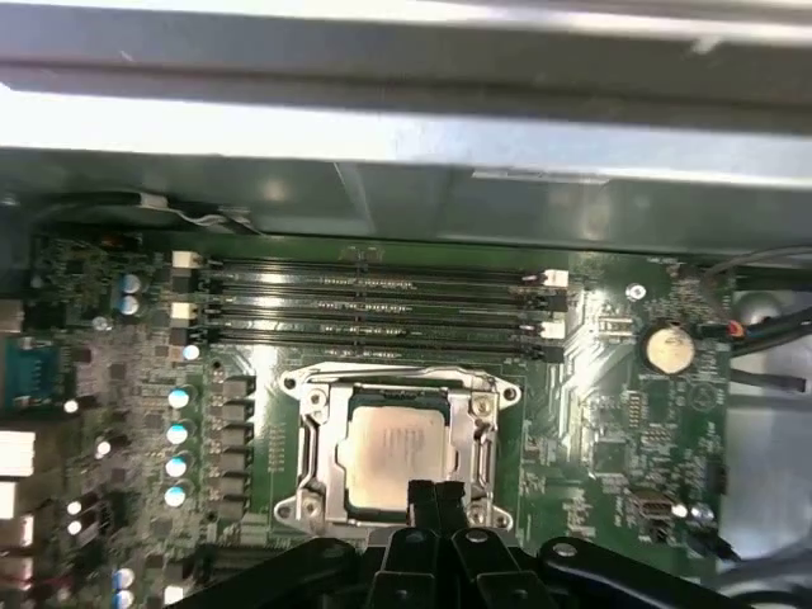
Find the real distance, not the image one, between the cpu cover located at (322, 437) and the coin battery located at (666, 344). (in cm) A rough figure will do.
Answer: About 15 centimetres
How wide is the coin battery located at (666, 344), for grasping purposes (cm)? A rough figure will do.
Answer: About 2 centimetres
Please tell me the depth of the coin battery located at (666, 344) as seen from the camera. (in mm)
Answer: About 211 millimetres
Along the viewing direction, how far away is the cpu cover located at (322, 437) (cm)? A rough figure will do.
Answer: About 21 centimetres
